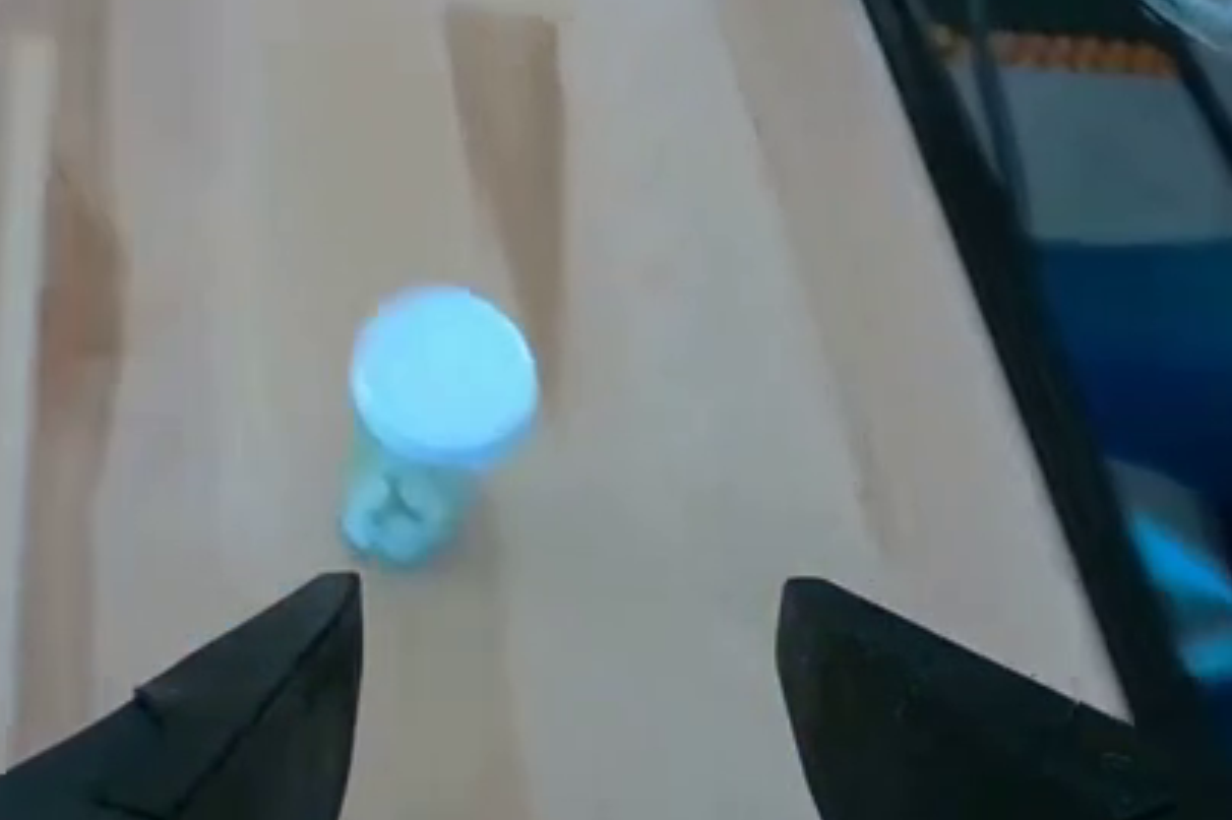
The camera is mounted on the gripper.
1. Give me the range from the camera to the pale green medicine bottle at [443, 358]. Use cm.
14.7 cm
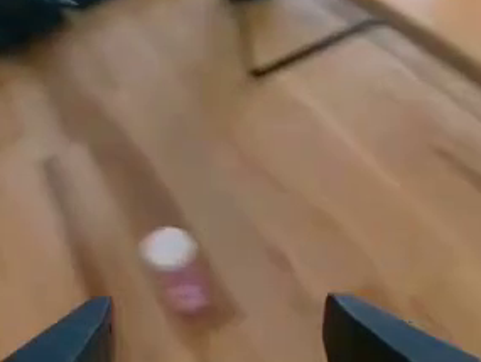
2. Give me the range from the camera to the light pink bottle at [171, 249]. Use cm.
31.4 cm
